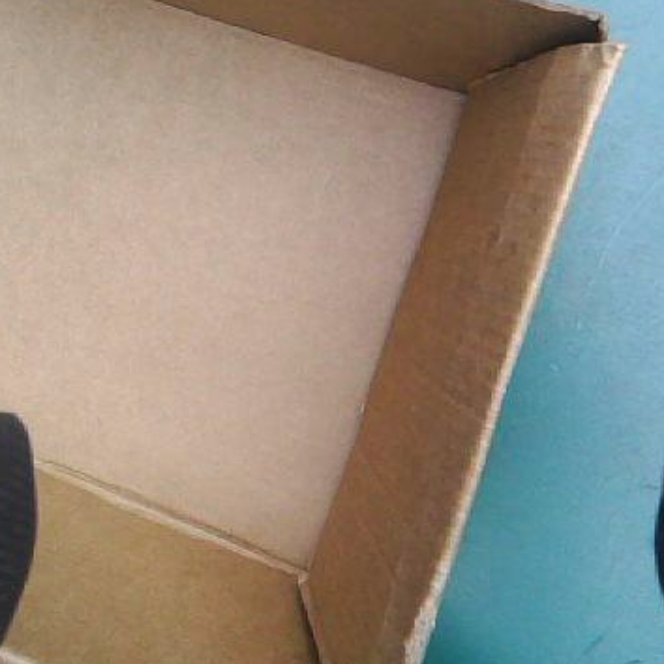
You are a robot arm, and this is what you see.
<question>Please estimate how far the box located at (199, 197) lies ahead of the gripper tips along its pointing axis. Give it in meters.</question>
<answer>0.217 metres</answer>
<question>Does the hand's line of travel pass the box at a distance of 0.04 metres or less? Reply YES or NO.</question>
<answer>NO</answer>
